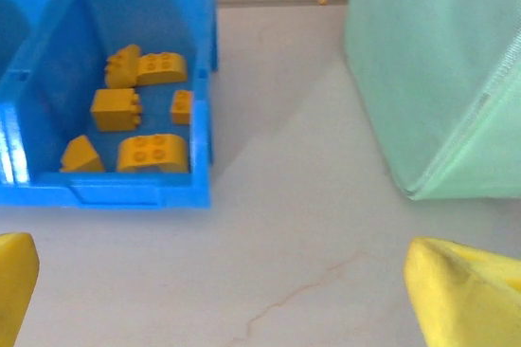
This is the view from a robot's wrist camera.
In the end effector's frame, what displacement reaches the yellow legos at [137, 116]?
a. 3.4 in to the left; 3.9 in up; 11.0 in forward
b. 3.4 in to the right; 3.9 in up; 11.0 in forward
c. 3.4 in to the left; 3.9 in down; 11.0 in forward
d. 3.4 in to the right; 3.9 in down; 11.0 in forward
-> c.
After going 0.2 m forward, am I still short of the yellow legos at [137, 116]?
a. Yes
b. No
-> a.
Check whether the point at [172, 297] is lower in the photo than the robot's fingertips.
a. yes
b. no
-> a.
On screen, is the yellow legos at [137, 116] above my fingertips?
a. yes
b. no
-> a.
